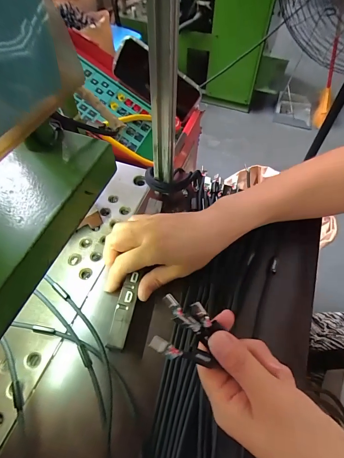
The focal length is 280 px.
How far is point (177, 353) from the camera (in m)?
0.196
